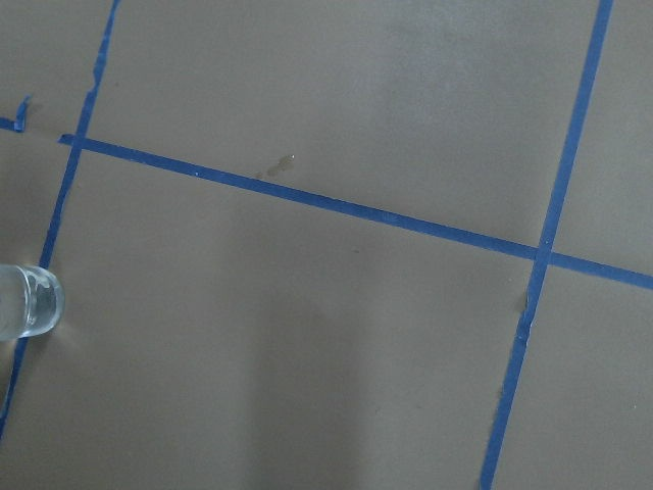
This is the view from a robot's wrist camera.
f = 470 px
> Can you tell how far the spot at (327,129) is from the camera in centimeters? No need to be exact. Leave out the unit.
39
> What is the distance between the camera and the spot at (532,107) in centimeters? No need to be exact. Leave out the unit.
37
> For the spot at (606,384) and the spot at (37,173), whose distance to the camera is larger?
spot at (37,173)
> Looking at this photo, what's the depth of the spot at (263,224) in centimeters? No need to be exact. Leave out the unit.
39
